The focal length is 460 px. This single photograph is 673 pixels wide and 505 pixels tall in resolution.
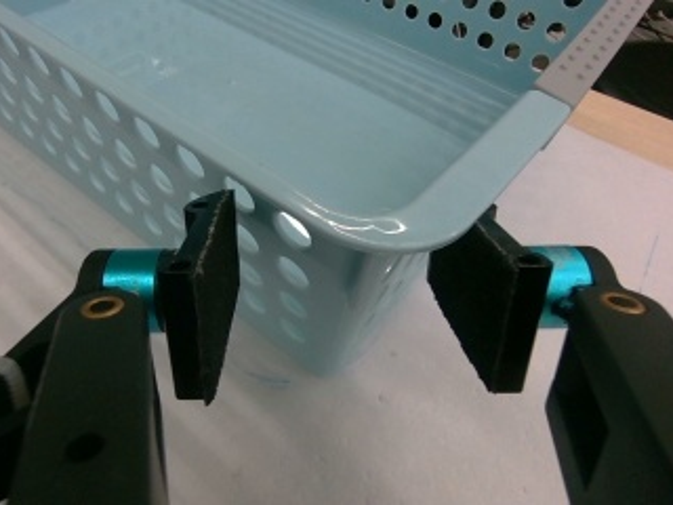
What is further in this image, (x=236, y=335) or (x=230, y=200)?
(x=236, y=335)

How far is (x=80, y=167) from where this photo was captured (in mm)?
163

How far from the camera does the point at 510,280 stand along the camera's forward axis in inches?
2.99

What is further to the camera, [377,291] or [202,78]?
[202,78]

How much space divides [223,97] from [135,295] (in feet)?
0.588

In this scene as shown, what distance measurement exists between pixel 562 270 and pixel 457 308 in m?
0.021

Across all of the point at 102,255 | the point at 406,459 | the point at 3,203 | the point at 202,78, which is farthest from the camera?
the point at 202,78

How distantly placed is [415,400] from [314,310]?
62 mm

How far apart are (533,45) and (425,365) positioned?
0.575ft

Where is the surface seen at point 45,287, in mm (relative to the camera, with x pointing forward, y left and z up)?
(153, 103, -12)

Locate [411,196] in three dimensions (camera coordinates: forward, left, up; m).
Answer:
(0.197, -0.031, 0.024)

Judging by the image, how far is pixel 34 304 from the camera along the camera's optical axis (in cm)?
14.9

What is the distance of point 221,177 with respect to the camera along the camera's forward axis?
0.302ft

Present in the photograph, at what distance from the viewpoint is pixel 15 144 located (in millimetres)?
194

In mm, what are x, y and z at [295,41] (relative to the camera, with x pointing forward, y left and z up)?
(263, 24, 123)

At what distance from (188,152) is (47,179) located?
0.127 meters

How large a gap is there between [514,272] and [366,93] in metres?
0.183

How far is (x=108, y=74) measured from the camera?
10.5cm

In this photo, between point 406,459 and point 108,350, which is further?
point 406,459

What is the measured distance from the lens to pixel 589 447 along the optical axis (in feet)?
0.222

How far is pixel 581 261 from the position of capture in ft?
0.274

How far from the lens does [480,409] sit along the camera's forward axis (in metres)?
0.149

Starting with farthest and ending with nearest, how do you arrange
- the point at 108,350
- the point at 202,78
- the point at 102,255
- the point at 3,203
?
the point at 202,78 → the point at 3,203 → the point at 102,255 → the point at 108,350
